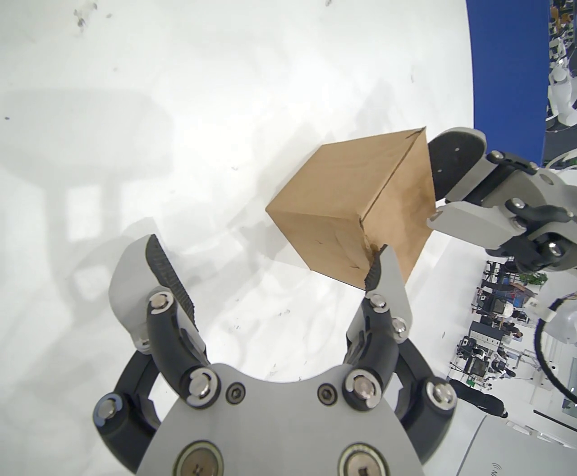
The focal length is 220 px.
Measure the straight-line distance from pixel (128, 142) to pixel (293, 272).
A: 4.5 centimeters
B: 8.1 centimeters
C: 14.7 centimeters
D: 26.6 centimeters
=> C
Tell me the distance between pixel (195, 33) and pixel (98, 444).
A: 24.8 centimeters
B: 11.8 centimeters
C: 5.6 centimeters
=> A
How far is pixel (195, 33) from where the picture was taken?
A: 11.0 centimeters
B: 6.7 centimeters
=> A
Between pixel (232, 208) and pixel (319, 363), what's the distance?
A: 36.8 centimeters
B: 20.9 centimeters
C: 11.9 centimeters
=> B
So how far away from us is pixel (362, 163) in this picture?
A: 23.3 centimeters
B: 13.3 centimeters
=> B
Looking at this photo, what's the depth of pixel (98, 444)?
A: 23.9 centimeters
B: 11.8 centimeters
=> B
